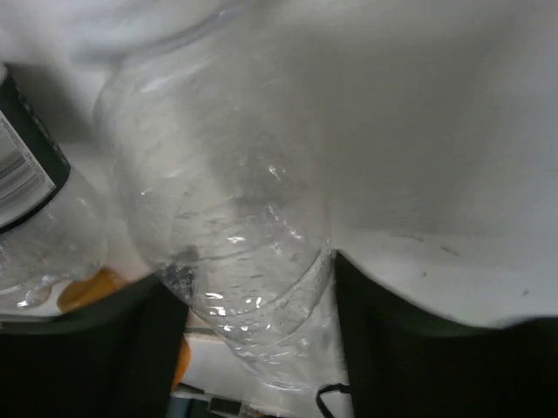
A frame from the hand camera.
If I'm looking through this camera, how far away is pixel (351, 399)?
3.6in.
What's the distance from my viewpoint to pixel (409, 99)?
4.1in.
Is pixel (429, 324) set back farther from the camera than pixel (346, 288)? Write 1 for yes and 0 for no.
0
What's the camera's distance to pixel (228, 129)?
4.7in.
Is pixel (453, 12) in excess of 1.5in from the lens? Write 1 for yes and 0 for no.
1
Camera-to-pixel (81, 227) range?
5.7in.
